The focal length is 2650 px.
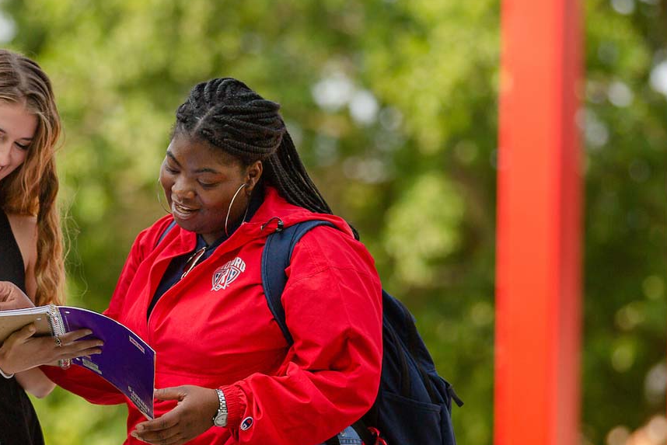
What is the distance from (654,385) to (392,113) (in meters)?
3.55

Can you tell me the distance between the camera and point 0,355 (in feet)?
13.8

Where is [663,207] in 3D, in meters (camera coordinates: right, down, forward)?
(2.78, -0.12, 22.26)

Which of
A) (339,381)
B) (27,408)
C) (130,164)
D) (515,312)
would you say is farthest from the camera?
(130,164)

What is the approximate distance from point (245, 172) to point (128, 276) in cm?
57

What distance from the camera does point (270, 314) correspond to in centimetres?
411

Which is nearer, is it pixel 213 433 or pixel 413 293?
pixel 213 433

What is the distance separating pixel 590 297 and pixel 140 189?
4.12 meters

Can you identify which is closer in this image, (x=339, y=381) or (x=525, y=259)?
(x=339, y=381)

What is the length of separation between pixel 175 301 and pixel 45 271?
1.98 ft

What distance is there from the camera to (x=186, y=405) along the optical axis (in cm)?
390

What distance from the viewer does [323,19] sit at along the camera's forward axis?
2127 cm

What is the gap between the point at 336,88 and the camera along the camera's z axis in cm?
2200

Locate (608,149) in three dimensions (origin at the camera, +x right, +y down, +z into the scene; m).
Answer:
(2.26, -0.60, 21.78)

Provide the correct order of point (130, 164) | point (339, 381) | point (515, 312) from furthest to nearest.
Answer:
point (130, 164)
point (515, 312)
point (339, 381)

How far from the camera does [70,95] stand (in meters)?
20.0

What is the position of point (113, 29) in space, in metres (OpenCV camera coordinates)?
(-1.72, -1.52, 20.86)

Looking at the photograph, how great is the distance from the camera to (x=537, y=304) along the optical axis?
13.0 meters

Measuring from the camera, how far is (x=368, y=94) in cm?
2179

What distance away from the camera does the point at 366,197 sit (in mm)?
23892

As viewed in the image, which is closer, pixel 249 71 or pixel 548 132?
pixel 548 132

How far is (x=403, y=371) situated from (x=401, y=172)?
17.9 meters

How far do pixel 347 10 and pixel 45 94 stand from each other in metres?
16.8
